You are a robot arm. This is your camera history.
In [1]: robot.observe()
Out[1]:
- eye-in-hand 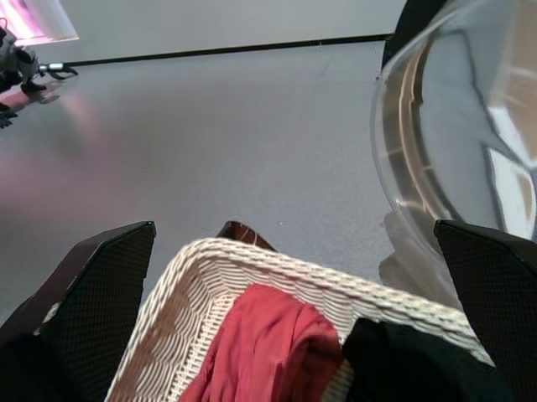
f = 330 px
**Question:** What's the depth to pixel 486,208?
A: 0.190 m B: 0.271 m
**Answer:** B

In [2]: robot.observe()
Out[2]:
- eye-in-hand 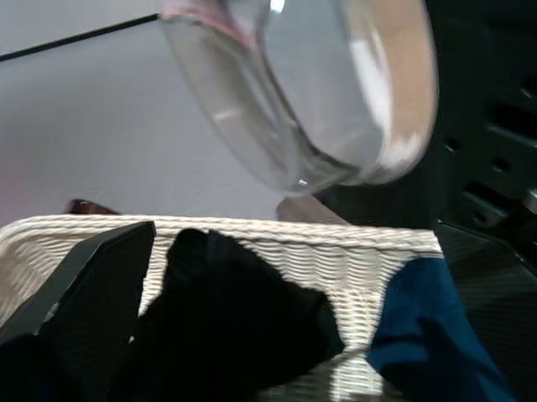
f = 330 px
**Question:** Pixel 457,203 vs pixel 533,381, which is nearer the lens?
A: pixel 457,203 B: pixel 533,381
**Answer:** B

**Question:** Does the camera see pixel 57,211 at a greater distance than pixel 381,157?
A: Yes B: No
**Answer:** A

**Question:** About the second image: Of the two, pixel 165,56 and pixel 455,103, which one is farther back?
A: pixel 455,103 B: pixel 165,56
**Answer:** B

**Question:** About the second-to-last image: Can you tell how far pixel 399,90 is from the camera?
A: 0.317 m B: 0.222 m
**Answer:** A

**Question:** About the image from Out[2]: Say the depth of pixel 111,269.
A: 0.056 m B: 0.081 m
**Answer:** B

